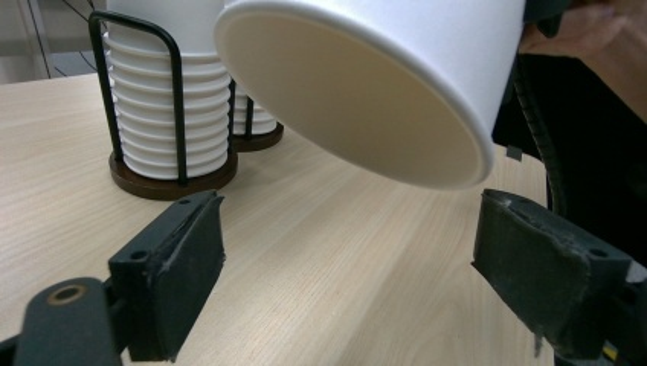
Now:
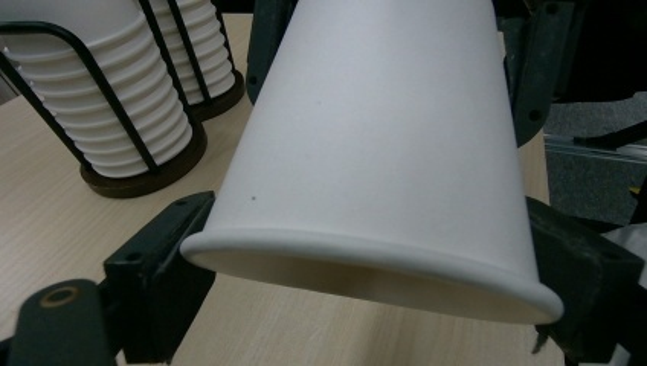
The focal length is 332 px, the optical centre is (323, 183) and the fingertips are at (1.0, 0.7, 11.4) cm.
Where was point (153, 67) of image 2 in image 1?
[219, 91]
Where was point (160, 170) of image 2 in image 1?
[188, 182]
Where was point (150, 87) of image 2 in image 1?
[210, 107]
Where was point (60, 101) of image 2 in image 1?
[129, 91]
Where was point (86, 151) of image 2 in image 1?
[127, 142]
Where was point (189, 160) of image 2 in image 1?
[216, 183]
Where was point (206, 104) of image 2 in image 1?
[246, 138]
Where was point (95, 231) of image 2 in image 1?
[102, 220]
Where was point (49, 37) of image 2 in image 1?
[154, 37]
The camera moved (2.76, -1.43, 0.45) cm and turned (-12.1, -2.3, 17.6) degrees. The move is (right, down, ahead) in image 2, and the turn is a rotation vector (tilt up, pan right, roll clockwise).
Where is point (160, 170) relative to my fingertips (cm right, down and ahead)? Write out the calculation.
Match in image 1: (188, 182)
Lens distortion: small
Corrected for the turn = (188, 182) rotated by (12.1, 2.3, -17.6) degrees = (197, 152)
Shift in x = 197 - 160 = 37 px
Pixels from centre = 197 - 323 = -126 px
Depth = (focal length * move right - pixels from centre * move ahead) / shift = (332 * 2.76 - (-126) * 0.45) / 37 = (916.32 - (-56.7)) / 37 = 973.02 / 37 = 26.3 cm
Right of the camera = (x - centre x) * depth / focal length = (160 - 323) * 26.3 / 332 = -12.9 cm
Down from the camera = (y - centre y) * depth / focal length = (170 - 183) * 26.3 / 332 = -1.0 cm
Offset = (right, down, depth) - fingertips = (-12.9, -1.0, 26.3) - (1.0, 0.7, 11.4) = (-13.9, -1.7, 14.9) cm
Would the fingertips close on that exact spot? no
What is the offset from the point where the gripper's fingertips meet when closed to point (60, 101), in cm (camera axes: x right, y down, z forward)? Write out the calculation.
Match in image 1: (129, 91)
Lens distortion: small
Corrected for the turn = (129, 91) rotated by (12.1, 2.3, -17.6) degrees = (105, 80)
Shift in x = 105 - 60 = 45 px
Pixels from centre = 105 - 323 = -218 px
Depth = (focal length * move right - pixels from centre * move ahead) / shift = (332 * 2.76 - (-218) * 0.45) / 45 = (916.32 - (-98.1)) / 45 = 1014.42 / 45 = 22.5 cm
Right of the camera ~ -18.1 cm
Down from the camera ~ -5.6 cm
Offset = (right, down, depth) - fingertips = (-18.1, -5.6, 22.5) - (1.0, 0.7, 11.4) = (-19.1, -6.3, 11.1) cm
Would the fingertips close on that exact spot? no
